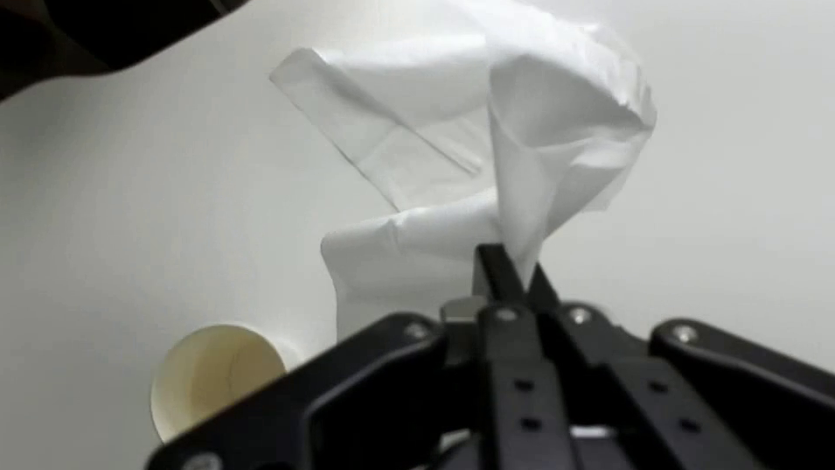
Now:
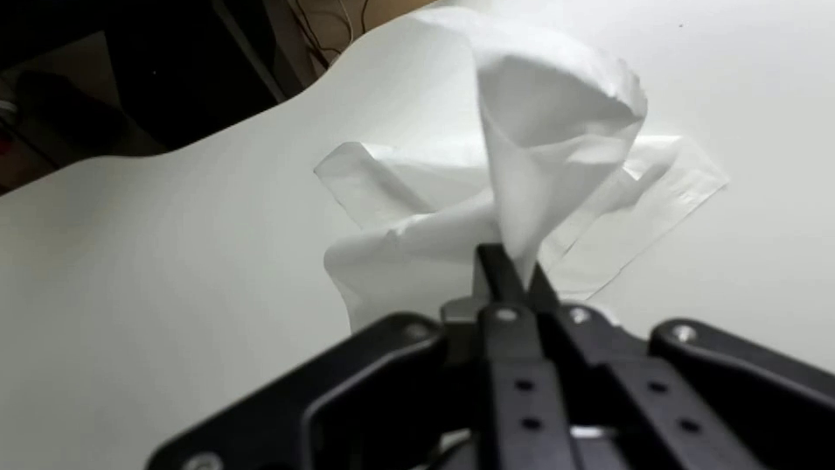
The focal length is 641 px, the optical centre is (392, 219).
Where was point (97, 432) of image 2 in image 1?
[98, 335]
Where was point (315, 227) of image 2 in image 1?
[276, 133]
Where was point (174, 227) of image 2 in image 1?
[140, 143]
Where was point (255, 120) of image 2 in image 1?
[205, 33]
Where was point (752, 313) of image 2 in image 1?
[662, 178]
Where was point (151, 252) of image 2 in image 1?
[122, 168]
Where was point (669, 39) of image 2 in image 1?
out of view
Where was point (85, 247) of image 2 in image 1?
[55, 169]
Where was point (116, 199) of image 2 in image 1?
[78, 120]
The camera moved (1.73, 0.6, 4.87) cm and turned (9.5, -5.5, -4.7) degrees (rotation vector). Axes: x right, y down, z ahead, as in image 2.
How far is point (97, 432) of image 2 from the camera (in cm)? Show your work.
In image 1: (98, 335)
Lens distortion: small
With the camera's turn undone = (98, 335) rotated by (-9.5, 5.5, 4.7) degrees = (147, 420)
Shift in x = 147 - 97 = 50 px
Pixels from centre = 147 - 392 = -245 px
Depth = (focal length * move right - pixels from centre * move ahead) / shift = (641 * 1.73 - (-245) * 4.87) / 50 = (1108.93 - (-1193.15)) / 50 = 2302.08 / 50 = 46.0 cm
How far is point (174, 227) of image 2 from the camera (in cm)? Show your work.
In image 1: (140, 143)
Lens distortion: small
With the camera's turn undone = (140, 143) rotated by (-9.5, 5.5, 4.7) degrees = (213, 233)
Shift in x = 213 - 174 = 39 px
Pixels from centre = 213 - 392 = -179 px
Depth = (focal length * move right - pixels from centre * move ahead) / shift = (641 * 1.73 - (-179) * 4.87) / 39 = (1108.93 - (-871.73)) / 39 = 1980.66 / 39 = 50.8 cm
